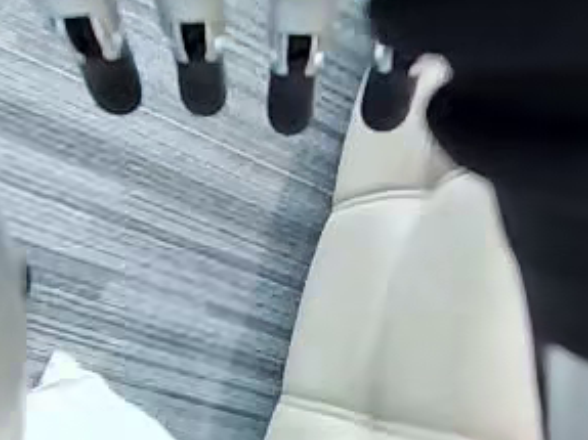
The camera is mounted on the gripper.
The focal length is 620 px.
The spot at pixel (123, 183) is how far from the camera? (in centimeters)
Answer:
57.8 centimeters.
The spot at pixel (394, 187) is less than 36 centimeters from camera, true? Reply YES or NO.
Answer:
NO.
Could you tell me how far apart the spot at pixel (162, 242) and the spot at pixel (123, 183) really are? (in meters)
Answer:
0.067 meters.
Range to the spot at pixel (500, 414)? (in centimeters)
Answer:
34.8 centimeters.
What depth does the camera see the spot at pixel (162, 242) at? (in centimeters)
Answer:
59.0 centimeters.
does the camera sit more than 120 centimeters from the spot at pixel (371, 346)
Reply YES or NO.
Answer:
NO.
